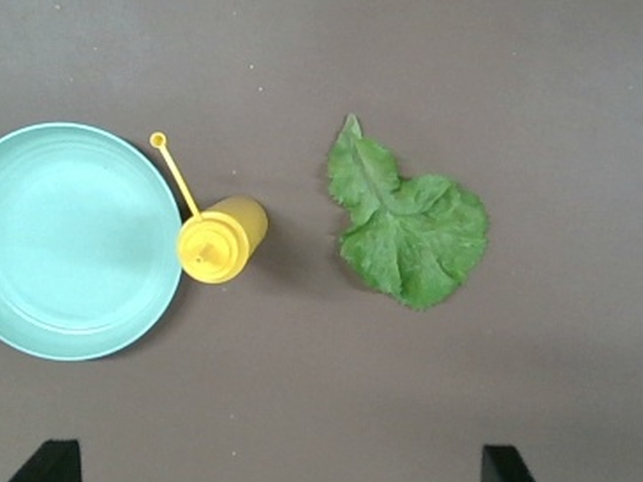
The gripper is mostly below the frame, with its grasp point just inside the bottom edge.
Which is nearer to the fingers' tips: the green lettuce leaf or the yellow squeeze bottle?
yellow squeeze bottle
